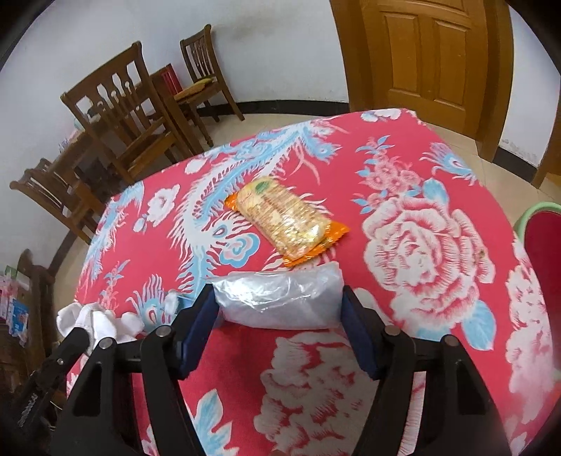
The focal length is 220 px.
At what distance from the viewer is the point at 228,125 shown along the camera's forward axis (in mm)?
1649

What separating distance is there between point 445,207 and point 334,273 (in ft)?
0.444

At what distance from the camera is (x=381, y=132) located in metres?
0.230

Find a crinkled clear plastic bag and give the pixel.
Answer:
[280, 296]

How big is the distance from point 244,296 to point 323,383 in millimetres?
75

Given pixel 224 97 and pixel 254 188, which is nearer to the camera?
pixel 254 188

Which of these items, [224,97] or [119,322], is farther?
[224,97]

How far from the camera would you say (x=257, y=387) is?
11.5 centimetres

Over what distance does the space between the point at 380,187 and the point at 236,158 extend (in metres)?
0.183

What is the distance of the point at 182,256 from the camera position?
0.198 metres

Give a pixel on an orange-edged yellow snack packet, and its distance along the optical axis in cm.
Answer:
(286,219), 16.4 cm

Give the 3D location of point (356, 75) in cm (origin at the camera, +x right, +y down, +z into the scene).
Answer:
(44.8, -90.6, 94.6)

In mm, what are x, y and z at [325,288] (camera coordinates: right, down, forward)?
(23, 28, 104)

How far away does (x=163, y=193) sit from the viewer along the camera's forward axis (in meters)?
0.276

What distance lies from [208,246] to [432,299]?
7.59 inches

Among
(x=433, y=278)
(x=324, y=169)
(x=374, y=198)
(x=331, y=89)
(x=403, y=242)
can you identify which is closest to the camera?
(x=433, y=278)

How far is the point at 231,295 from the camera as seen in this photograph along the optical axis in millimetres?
110

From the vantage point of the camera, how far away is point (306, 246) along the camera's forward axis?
0.154 meters

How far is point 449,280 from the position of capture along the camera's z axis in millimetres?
117
